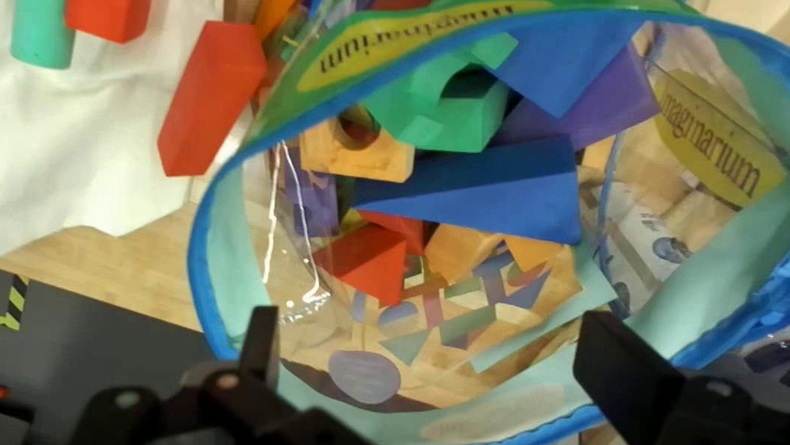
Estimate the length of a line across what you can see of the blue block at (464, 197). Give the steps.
Real size ≈ 14.7 cm
Opposite edges: (354, 206), (577, 189)
Size in pixels = √((577 − 354)² + (206 − 189)²) = 224 px
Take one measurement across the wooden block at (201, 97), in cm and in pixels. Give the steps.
Real size ≈ 4.8 cm
Opposite edges: (178, 87), (239, 114)
Size in pixels = √((239 − 178)² + (114 − 87)²) = 67 px
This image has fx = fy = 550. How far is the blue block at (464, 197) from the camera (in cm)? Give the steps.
Depth = focal length × real size / size in pixels = 550 × 14.7 / 224 = 36.1 cm
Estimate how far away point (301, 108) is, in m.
0.20
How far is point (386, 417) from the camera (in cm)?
40.0
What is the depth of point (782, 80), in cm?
19.2
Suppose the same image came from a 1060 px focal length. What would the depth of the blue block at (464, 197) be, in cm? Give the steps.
Depth = focal length × real size / size in pixels = 1060 × 14.7 / 224 = 69.6 cm
